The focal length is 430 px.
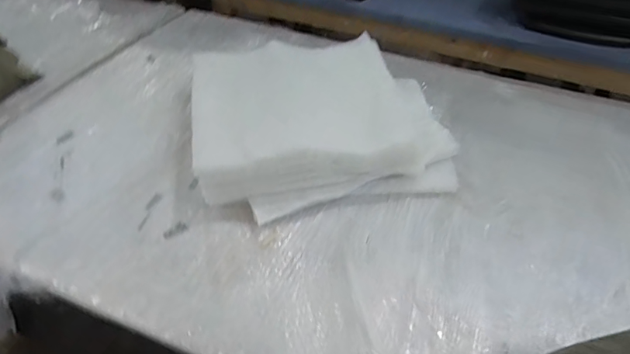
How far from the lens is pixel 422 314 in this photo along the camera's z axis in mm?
805

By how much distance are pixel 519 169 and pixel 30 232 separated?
1126 millimetres

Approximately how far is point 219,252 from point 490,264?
561 millimetres

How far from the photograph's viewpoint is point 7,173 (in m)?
1.031

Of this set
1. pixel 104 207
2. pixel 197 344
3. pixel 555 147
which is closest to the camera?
pixel 197 344

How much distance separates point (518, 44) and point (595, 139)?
0.427m

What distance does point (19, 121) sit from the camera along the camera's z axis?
113.5 centimetres

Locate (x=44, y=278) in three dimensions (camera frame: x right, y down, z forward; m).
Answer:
(-0.531, 0.199, 0.854)

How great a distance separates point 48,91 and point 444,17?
49.79 inches

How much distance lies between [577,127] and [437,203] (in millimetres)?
508

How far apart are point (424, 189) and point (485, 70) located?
0.652m

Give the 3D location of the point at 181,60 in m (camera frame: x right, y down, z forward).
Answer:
(-0.445, -0.386, 1.444)

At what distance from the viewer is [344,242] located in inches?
35.73

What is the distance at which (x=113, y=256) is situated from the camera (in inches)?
35.24

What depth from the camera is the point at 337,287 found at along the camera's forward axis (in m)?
0.840

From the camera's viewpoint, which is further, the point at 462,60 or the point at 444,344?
the point at 462,60

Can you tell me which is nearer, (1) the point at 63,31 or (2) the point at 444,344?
(2) the point at 444,344

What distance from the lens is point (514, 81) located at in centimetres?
141.3

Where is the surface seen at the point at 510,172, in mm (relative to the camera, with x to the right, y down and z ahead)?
(479, -10, 1063)

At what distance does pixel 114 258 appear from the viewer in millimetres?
893

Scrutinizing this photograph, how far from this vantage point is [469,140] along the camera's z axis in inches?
45.43

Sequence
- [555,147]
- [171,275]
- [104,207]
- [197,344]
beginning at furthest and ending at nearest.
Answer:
[555,147] → [104,207] → [171,275] → [197,344]
